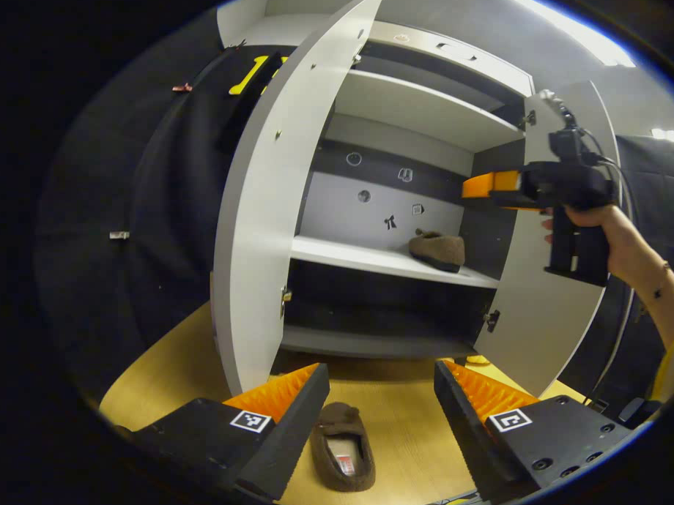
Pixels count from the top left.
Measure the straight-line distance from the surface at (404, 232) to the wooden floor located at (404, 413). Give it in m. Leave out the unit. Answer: 0.574
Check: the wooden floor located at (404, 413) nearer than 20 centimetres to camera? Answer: no
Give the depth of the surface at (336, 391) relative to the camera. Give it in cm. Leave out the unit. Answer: 44.7
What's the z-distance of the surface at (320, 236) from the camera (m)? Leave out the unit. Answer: 0.693
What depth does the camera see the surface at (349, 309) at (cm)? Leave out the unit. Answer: 64.6
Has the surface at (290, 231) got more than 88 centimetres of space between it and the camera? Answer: no
